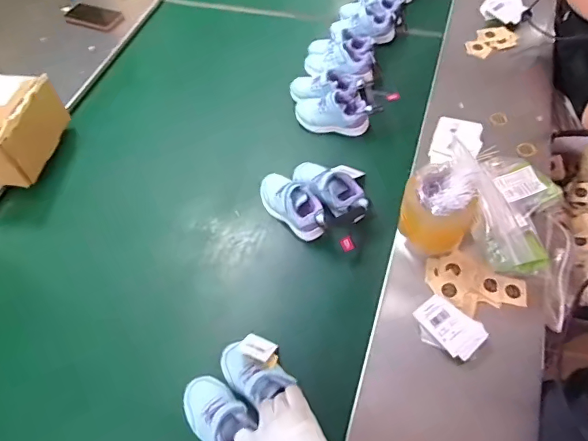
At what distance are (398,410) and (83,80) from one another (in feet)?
3.104

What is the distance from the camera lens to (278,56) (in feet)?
4.085

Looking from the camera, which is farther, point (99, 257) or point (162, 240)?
point (162, 240)

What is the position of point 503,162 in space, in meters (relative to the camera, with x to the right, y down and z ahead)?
(0.363, -0.101, 0.779)

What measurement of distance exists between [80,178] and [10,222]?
0.575 ft

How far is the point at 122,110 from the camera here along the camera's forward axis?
43.19 inches

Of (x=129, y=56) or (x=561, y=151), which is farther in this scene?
(x=129, y=56)

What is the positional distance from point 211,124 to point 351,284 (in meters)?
0.683

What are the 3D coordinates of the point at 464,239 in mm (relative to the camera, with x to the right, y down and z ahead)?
(277, 30, 736)

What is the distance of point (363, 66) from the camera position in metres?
0.941

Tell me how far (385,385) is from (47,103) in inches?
32.43

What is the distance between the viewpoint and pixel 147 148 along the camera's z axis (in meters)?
1.144

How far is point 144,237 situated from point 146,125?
286 millimetres

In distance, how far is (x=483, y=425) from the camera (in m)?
0.746

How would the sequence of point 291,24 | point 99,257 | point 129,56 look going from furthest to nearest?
1. point 291,24
2. point 129,56
3. point 99,257

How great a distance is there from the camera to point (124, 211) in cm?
107.8

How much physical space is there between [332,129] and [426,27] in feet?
1.289

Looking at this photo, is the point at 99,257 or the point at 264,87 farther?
the point at 264,87

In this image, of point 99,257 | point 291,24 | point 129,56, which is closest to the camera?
point 99,257

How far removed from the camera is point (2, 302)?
2.772 ft

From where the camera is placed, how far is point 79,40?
108.8 centimetres

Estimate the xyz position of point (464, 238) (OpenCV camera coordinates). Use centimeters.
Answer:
(27.8, 2.8, 73.6)

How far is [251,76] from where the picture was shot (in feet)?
4.087
